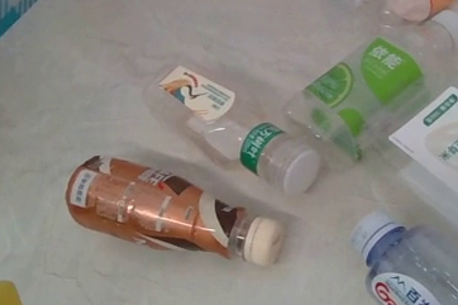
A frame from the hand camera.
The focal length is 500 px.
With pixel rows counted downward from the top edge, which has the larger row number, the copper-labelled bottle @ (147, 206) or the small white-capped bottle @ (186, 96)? the copper-labelled bottle
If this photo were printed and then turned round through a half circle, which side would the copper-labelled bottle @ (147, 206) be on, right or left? right
